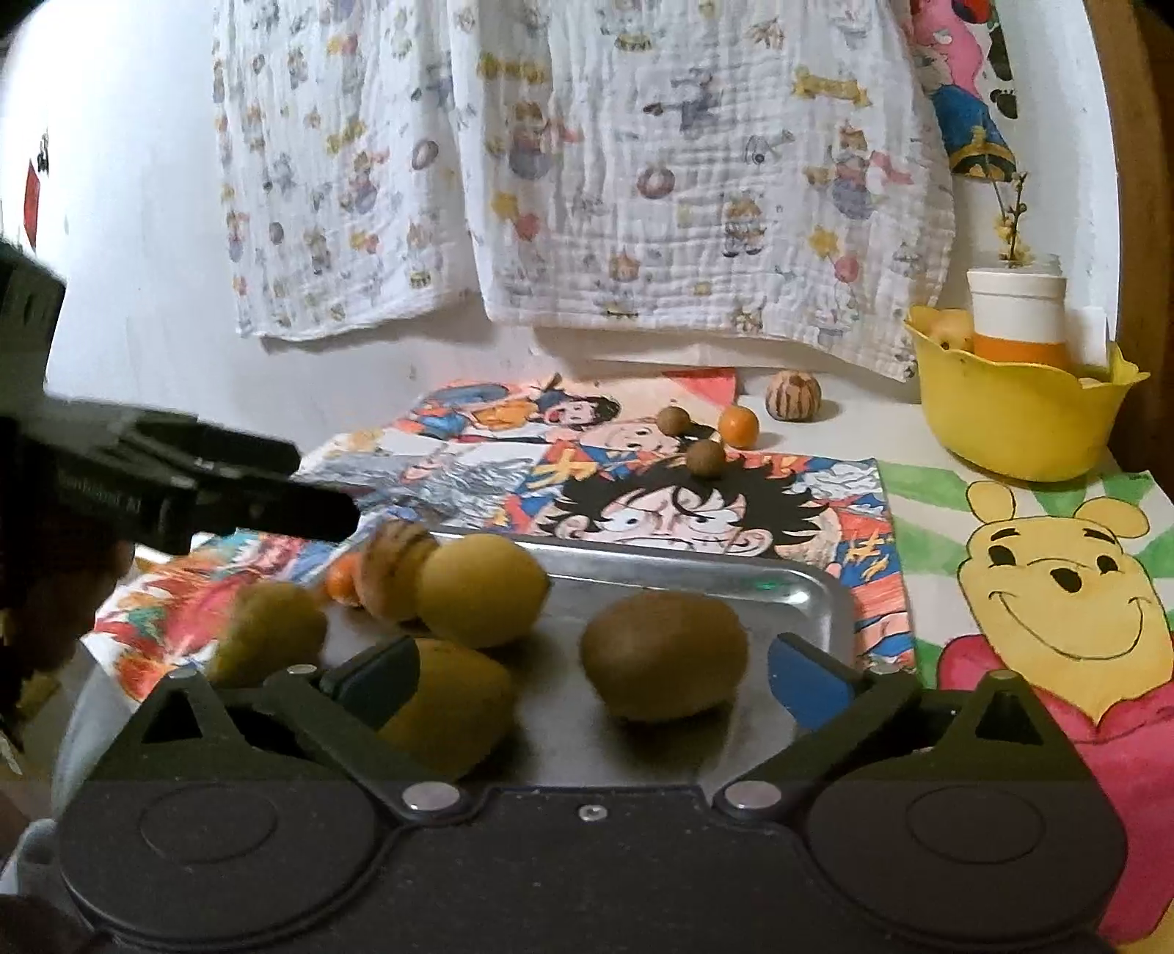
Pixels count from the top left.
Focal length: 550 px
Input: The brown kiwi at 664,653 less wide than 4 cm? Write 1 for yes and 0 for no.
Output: 0
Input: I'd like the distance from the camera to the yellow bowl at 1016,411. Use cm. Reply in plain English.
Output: The yellow bowl at 1016,411 sits 27.9 cm from the camera.
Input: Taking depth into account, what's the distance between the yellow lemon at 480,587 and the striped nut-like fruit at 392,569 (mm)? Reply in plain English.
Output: The distance separating the yellow lemon at 480,587 and the striped nut-like fruit at 392,569 is roughly 57 mm.
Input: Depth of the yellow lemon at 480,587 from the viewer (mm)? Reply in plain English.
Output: The yellow lemon at 480,587 lies at roughly 237 mm from the camera.
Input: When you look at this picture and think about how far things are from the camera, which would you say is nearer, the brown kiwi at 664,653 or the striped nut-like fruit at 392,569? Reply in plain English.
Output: When the brown kiwi at 664,653 and the striped nut-like fruit at 392,569 are compared by distance to the camera, the closer is the brown kiwi.
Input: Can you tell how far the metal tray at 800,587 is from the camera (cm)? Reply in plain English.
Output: Looking through the camera, the metal tray at 800,587 is about 25.7 cm away.
